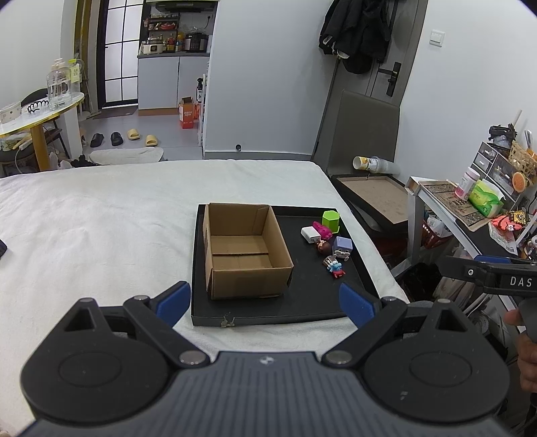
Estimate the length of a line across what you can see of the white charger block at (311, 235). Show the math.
Physical size ≈ 5.6 cm
Edges: (303, 227), (317, 242)
Size in the image = √((317 - 303)² + (242 - 227)²) = 21 px
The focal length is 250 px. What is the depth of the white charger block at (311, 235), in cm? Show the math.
Depth = focal length · physical size / size in the image = 250 · 5.6 / 21 = 66.7 cm
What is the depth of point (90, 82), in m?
2.268
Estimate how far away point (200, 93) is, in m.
1.780
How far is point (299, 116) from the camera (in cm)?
183.7
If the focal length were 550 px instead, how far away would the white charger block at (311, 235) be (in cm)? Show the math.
Depth = focal length · physical size / size in the image = 550 · 5.6 / 21 = 146.7 cm
